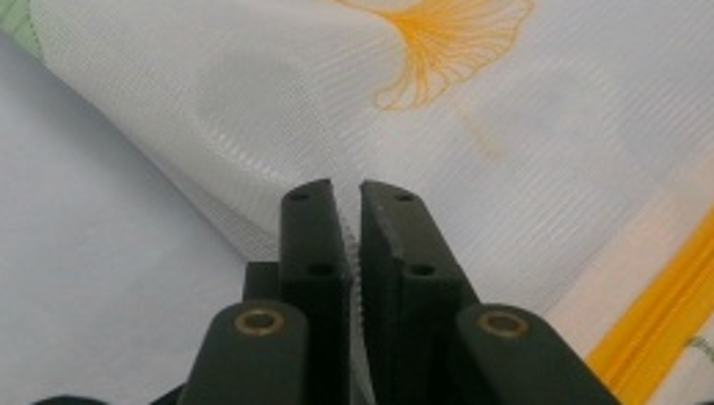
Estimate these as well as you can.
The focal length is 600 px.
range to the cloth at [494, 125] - 12.3 centimeters
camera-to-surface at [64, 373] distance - 10.1 centimeters
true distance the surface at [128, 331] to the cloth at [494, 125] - 8.1 centimeters
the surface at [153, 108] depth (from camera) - 11.1 centimeters
